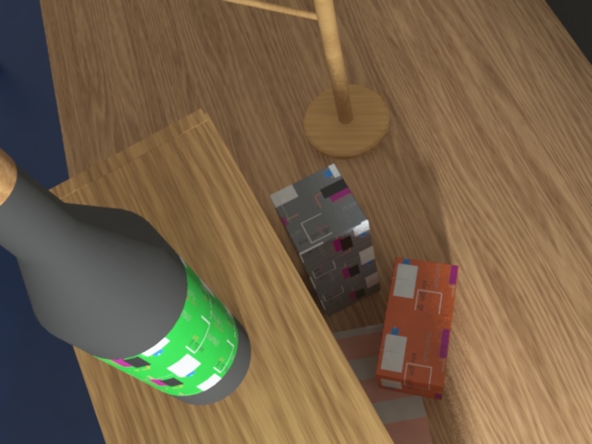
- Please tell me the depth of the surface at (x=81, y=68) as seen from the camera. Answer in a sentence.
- It's 100.1 cm away.
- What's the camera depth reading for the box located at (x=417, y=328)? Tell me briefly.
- Estimated at 65.5 cm.
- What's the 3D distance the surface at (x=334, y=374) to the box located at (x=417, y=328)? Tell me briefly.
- About 20.4 cm, straight-line.
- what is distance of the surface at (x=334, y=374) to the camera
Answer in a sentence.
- I'd estimate 47.5 cm.
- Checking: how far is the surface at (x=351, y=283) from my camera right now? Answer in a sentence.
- It's 69.4 cm away.
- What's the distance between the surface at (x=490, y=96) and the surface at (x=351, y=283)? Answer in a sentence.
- I'd say 34.1 cm.
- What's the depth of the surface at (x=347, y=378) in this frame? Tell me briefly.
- About 47.2 cm.
